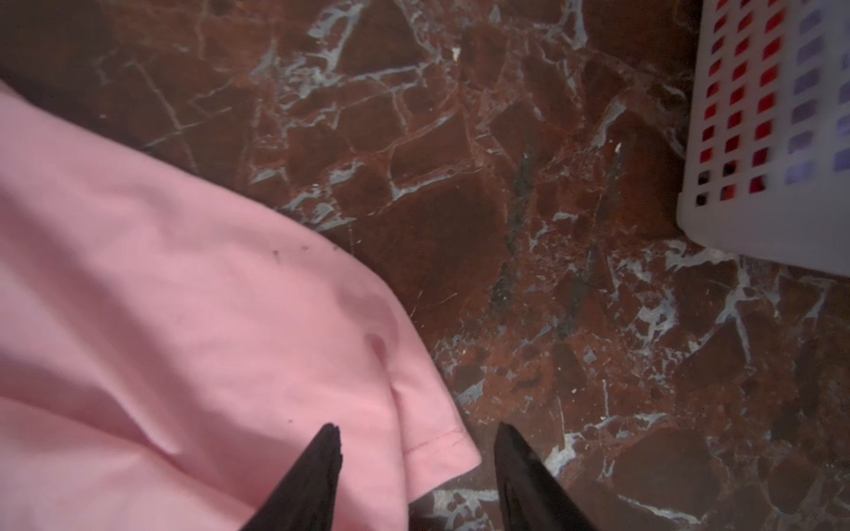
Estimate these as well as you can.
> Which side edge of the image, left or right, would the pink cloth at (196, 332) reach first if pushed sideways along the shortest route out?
Left
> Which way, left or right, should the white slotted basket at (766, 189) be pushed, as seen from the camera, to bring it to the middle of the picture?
Left
